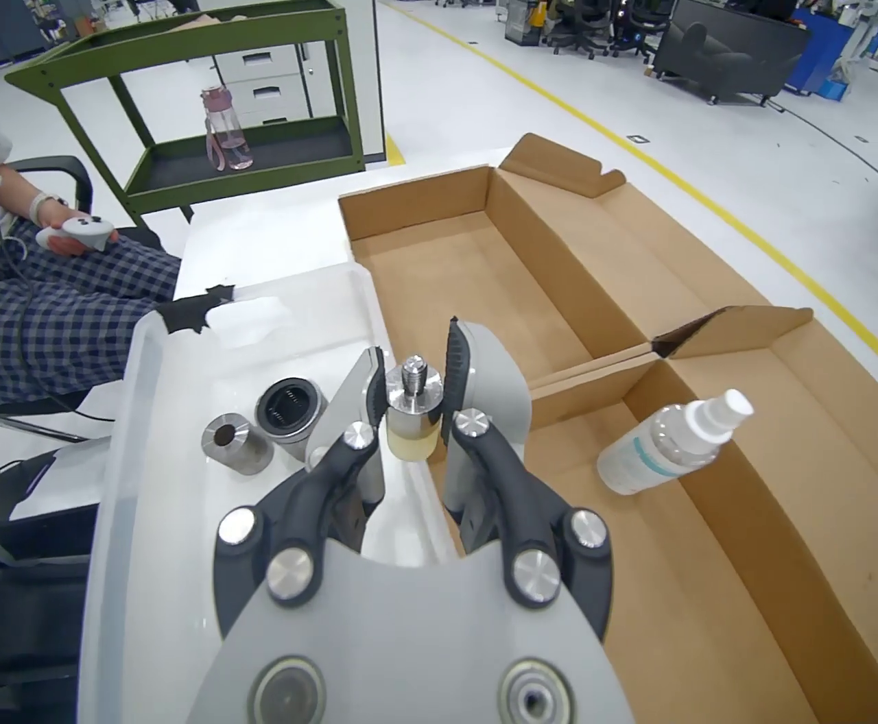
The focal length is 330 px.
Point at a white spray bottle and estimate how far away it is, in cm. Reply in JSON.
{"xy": [669, 441], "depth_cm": 18.6}
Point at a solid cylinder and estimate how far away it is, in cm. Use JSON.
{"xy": [233, 444], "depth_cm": 25.3}
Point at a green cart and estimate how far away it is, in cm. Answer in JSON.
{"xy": [247, 44], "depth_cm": 65.2}
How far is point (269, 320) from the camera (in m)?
0.307
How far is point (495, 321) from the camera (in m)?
0.367
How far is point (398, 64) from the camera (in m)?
3.075
